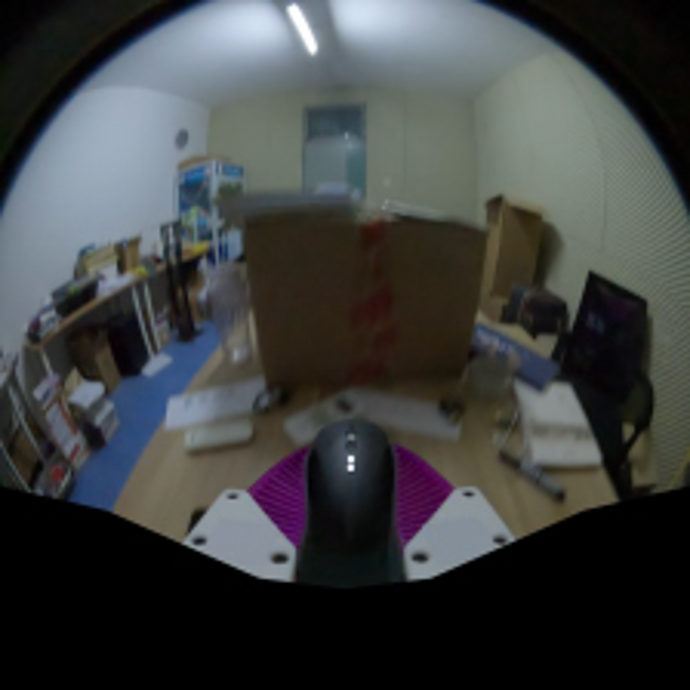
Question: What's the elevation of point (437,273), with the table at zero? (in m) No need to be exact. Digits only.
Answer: 0.22

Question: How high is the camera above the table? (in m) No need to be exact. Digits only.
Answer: 0.31

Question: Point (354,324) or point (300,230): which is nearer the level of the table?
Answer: point (354,324)

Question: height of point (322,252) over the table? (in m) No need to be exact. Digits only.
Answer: 0.25

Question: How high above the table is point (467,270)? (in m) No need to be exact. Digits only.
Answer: 0.23

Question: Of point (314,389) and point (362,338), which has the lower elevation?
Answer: point (314,389)

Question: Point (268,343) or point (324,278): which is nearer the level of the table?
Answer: point (268,343)

